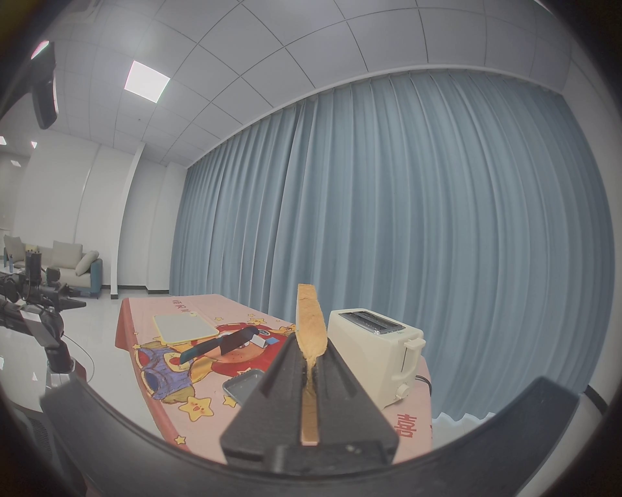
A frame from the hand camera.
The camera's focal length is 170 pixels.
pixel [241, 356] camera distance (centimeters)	40.5
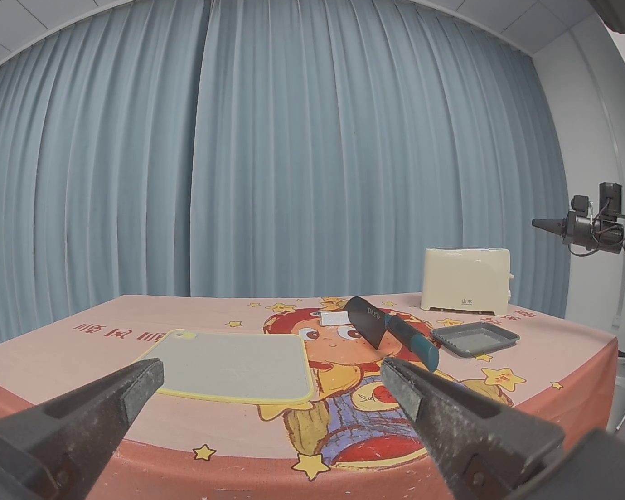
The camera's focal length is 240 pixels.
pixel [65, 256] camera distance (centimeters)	95.3
